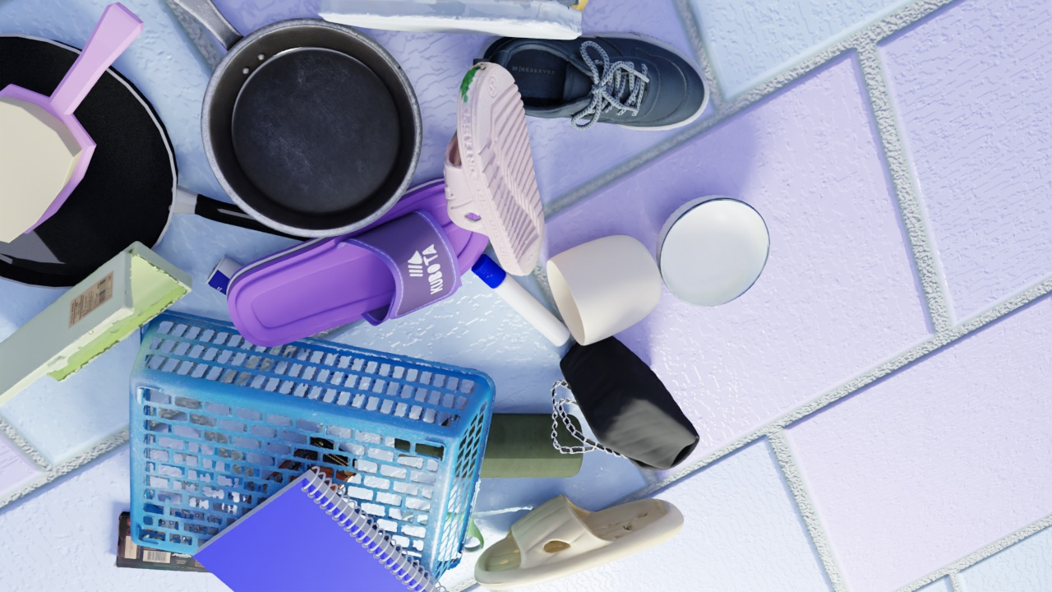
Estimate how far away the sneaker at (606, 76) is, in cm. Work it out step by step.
Edge pixels: (473, 61), (689, 61)
True size across the line of sight ≈ 19.8 cm
Size in the image = 689 - 473 = 216 px
Focal length ≈ 750 px
Distance from the camera = focal length × true size / size in the image = 750 × 19.8 / 216 = 68.8 cm
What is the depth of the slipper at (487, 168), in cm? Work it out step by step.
Edge pixels: (476, 64), (515, 276)
True size across the line of sight ≈ 19.7 cm
Size in the image = √((515 - 476)² + (276 - 64)²) = 216 px
Distance from the camera = focal length × true size / size in the image = 750 × 19.7 / 216 = 68.4 cm
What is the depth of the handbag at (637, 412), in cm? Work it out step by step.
Edge pixels: (578, 344), (668, 469)
True size across the line of sight ≈ 16.4 cm
Size in the image = √((668 - 578)² + (469 - 344)²) = 154 px
Distance from the camera = focal length × true size / size in the image = 750 × 16.4 / 154 = 79.9 cm
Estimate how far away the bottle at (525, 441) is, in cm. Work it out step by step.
Edge pixels: (483, 454), (583, 455)
True size across the line of sight ≈ 11.2 cm
Size in the image = √((583 - 483)² + (455 - 454)²) = 100 px
Distance from the camera = focal length × true size / size in the image = 750 × 11.2 / 100 = 84.0 cm
